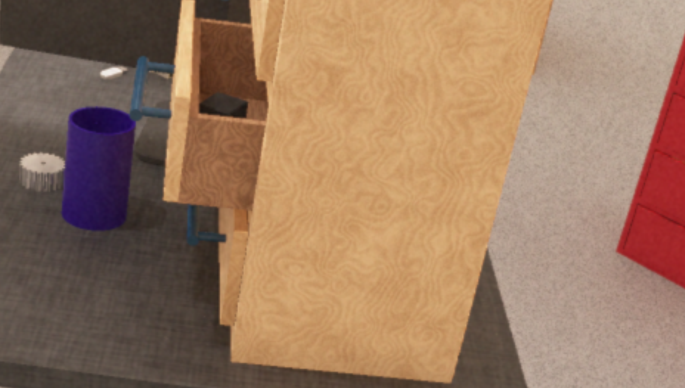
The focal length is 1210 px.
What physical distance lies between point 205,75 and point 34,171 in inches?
8.27

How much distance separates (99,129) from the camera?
1.199 meters

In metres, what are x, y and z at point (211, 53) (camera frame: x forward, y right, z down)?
(1.170, -0.127, -0.137)

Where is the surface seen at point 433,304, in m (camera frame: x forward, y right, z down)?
(1.018, 0.075, 0.092)

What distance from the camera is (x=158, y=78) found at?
1558 mm

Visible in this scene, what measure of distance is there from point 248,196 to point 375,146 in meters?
0.117

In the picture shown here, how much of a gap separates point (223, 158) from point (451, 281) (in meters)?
0.214

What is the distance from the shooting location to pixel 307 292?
3.285ft

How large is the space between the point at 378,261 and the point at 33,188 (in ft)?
1.403

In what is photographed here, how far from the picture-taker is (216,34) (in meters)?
1.161

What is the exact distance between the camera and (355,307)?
1012mm

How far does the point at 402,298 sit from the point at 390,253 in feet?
0.150

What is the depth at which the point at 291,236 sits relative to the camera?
0.975m

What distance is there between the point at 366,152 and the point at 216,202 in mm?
134

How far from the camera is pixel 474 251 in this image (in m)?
0.998

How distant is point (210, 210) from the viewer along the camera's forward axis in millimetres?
1262

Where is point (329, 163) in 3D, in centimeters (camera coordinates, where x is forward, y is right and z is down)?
(94.8, -1.0, -2.4)

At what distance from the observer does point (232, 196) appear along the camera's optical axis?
98.5cm
